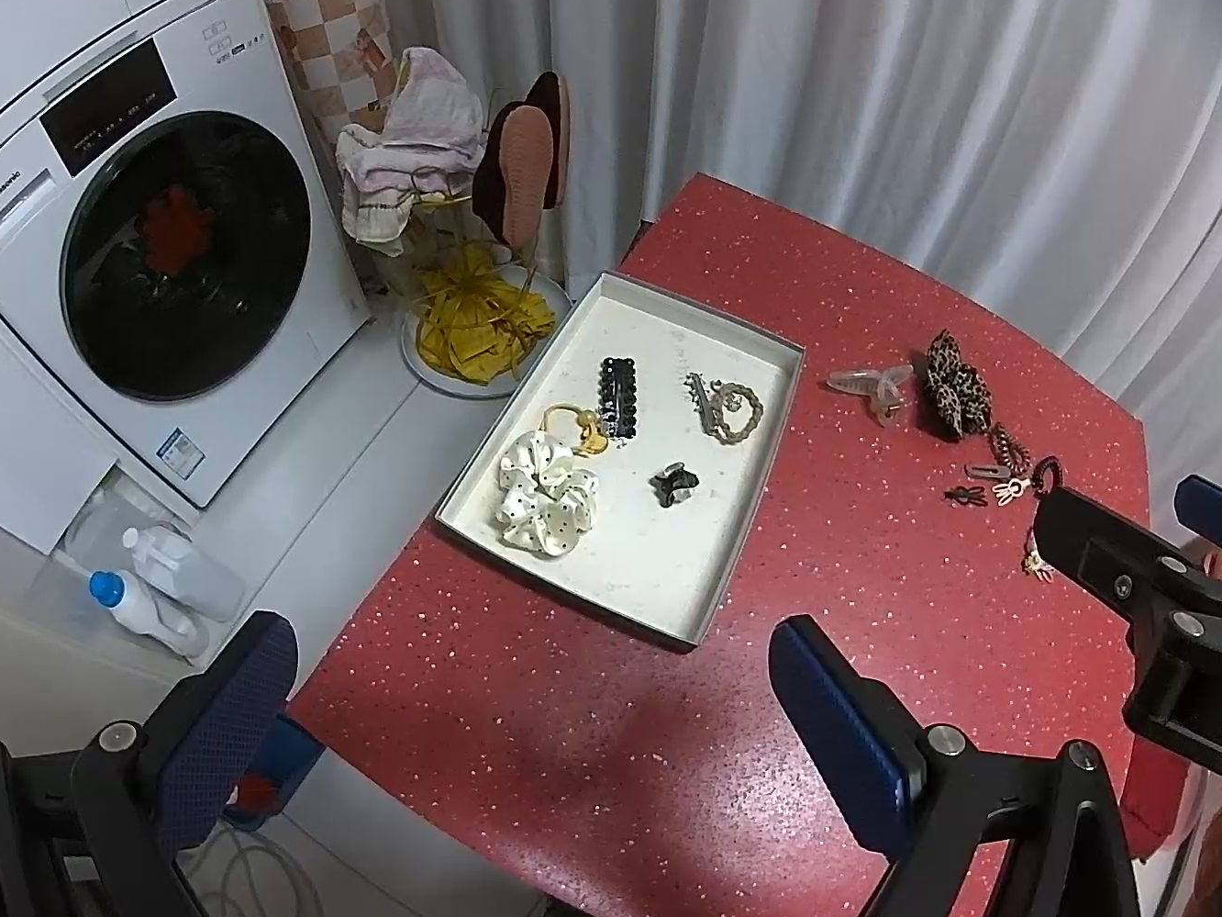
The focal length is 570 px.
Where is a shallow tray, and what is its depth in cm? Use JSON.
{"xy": [649, 565], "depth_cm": 41.1}
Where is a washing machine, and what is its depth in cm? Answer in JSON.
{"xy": [149, 226], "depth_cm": 65.0}
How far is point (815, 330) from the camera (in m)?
0.520
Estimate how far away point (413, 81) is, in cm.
68.9
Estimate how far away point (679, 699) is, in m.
0.363
